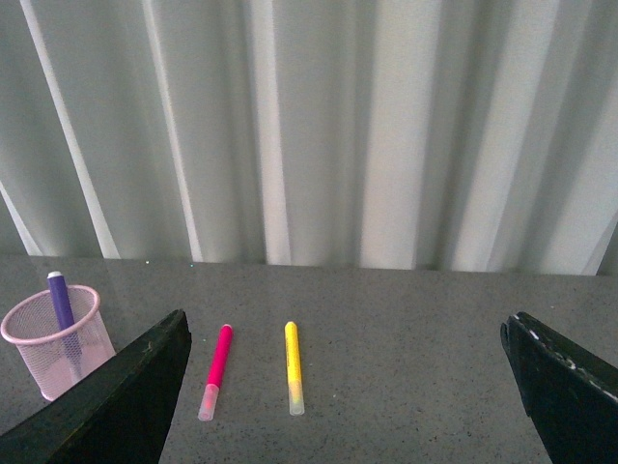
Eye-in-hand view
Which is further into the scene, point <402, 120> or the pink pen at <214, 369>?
point <402, 120>
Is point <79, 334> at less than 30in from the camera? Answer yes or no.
yes
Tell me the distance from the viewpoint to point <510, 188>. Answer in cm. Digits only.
56.3
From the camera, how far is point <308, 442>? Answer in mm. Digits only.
376
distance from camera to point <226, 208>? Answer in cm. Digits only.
64.2
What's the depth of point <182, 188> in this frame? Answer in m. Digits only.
0.596
